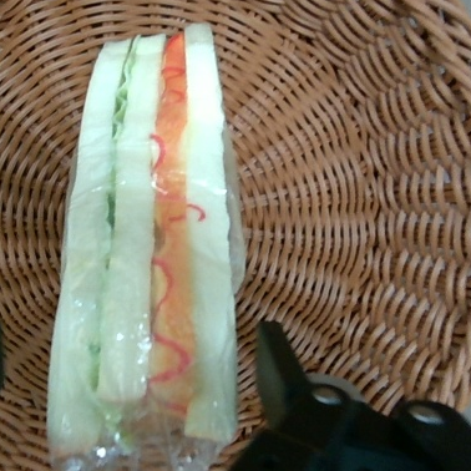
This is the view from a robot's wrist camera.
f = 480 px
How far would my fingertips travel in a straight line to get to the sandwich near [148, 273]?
45 mm

